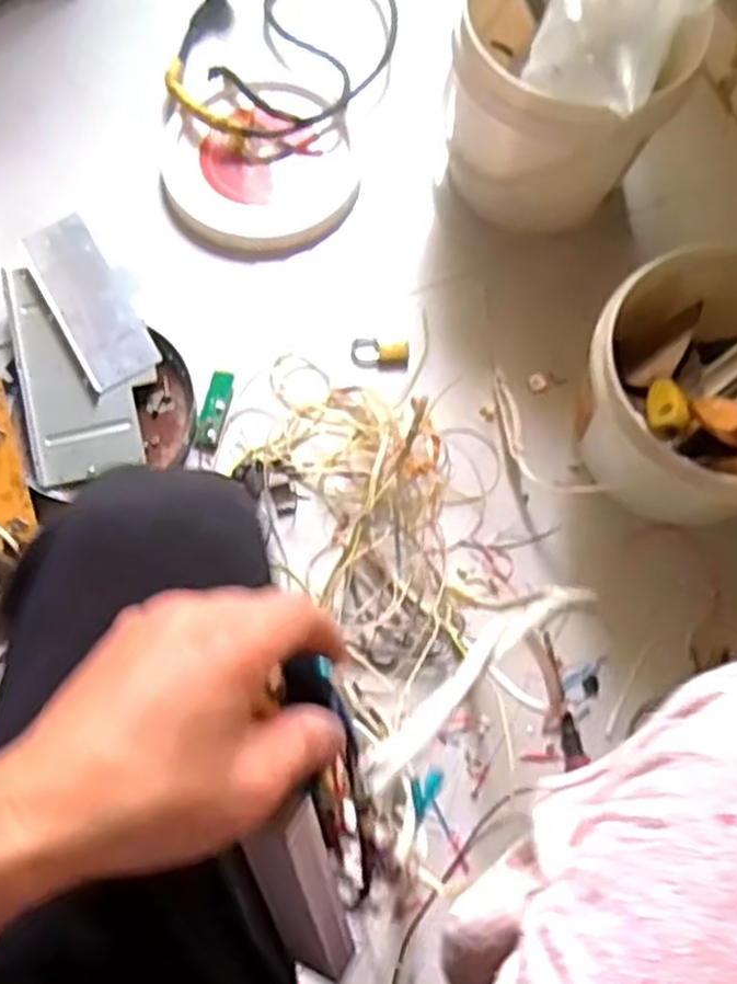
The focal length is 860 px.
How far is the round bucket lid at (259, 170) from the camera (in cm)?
96.3
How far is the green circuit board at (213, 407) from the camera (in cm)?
86.6
